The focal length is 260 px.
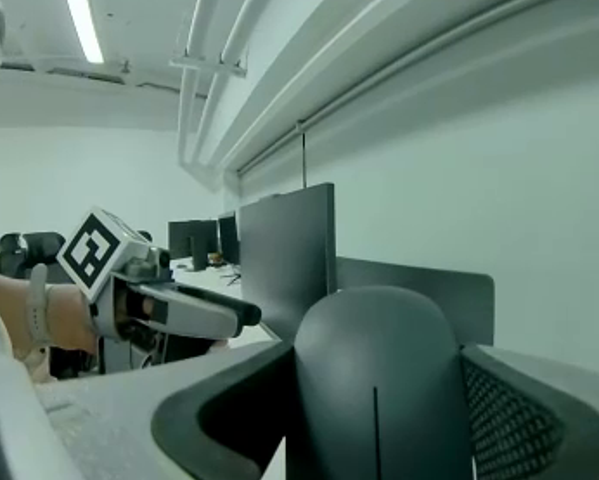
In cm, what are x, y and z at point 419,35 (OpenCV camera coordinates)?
(39.0, -75.0, 71.9)

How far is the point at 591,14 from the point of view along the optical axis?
0.813ft

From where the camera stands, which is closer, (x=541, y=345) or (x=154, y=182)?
(x=541, y=345)

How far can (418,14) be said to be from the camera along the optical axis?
2.045ft

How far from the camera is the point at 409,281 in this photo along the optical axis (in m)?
0.604

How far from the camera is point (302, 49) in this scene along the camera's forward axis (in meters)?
1.178

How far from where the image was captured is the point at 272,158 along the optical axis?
228.5 centimetres

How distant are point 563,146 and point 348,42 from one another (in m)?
0.855

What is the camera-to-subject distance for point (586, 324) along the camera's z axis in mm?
392

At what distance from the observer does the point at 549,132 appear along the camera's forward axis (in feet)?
1.435

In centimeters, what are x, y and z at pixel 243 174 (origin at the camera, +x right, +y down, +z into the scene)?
(-70.4, -78.8, 324.6)

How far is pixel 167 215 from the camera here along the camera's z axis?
12.362ft

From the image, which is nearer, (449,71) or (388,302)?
(388,302)

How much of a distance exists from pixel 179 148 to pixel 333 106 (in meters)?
2.405

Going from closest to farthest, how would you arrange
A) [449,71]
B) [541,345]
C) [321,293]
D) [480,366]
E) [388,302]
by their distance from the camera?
[480,366] < [388,302] < [321,293] < [541,345] < [449,71]

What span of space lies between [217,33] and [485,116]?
328.5cm

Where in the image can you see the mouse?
(378, 441)

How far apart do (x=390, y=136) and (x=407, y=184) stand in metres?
0.236
